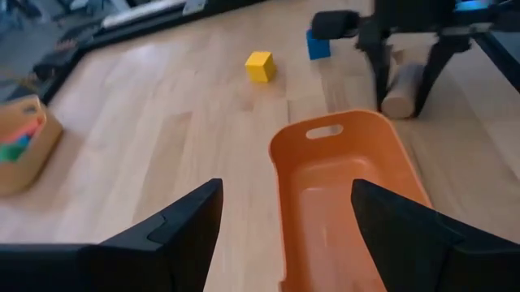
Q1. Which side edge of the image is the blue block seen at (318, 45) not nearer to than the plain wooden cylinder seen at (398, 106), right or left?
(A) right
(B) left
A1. A

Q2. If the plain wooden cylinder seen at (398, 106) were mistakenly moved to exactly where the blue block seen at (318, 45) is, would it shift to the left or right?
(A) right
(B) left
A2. B

